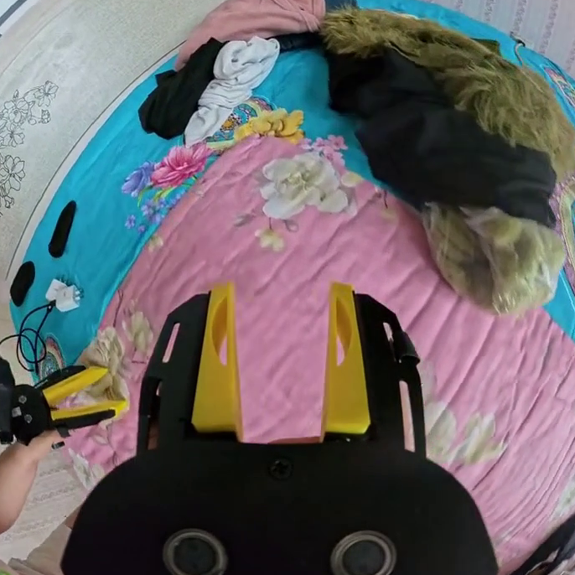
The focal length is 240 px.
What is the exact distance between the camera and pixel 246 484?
41 millimetres

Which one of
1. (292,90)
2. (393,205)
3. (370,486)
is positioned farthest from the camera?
(292,90)

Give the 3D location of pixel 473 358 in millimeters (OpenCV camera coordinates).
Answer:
(198, 75, 200)

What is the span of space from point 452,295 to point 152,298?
0.37 meters

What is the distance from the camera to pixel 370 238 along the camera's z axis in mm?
251

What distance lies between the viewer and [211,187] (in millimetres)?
313

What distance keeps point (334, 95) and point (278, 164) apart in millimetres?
141

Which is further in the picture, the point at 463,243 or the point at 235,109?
the point at 235,109

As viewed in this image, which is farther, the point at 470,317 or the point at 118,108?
the point at 118,108

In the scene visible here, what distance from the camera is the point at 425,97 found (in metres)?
0.18

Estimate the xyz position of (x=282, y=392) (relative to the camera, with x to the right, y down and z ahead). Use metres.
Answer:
(-0.005, 0.107, 0.227)

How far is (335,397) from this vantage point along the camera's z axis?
6.6 centimetres

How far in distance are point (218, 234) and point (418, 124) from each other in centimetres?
26.9

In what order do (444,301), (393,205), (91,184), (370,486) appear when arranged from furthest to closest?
(91,184)
(393,205)
(444,301)
(370,486)

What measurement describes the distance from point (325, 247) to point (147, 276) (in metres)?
0.25

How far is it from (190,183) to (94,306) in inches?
10.92

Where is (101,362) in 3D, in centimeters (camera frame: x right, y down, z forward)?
(-30.4, 12.4, 30.1)

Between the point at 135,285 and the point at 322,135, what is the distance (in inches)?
13.98

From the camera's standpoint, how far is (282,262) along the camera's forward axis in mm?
262

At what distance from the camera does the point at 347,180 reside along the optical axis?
0.27m

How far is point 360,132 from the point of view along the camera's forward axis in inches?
9.80

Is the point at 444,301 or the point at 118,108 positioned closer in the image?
the point at 444,301

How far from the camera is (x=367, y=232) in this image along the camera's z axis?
253mm
